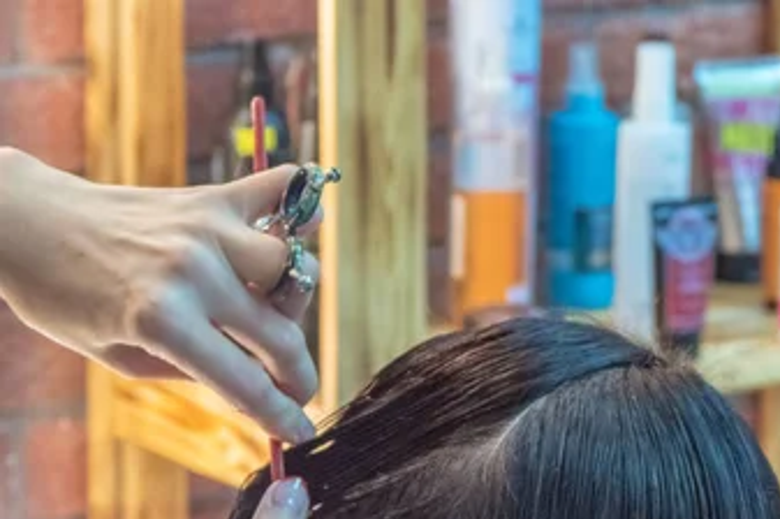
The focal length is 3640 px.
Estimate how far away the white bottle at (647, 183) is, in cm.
234.6
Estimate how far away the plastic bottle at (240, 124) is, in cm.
228.0
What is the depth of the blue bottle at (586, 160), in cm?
233.3
